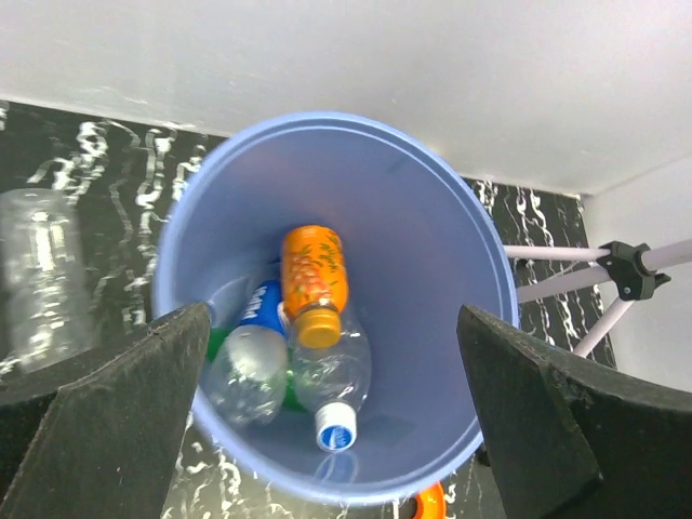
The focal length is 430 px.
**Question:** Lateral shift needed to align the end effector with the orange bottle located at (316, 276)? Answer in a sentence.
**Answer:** The lateral shift required before the jaws line up with the orange bottle located at (316, 276) is 1.9 centimeters to the left.

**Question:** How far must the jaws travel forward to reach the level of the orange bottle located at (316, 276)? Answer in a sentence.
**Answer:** Counting only the direction the gripper points, the orange bottle located at (316, 276) is ahead of the jaw tips by 16.0 centimeters.

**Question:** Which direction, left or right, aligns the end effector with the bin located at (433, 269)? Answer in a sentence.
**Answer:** To center on the bin located at (433, 269), the arm must translate right.

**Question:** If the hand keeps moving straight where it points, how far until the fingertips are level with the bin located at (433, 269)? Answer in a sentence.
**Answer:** In the pointing direction, the distance still to close between the jaws and the bin located at (433, 269) is 15.1 centimeters.

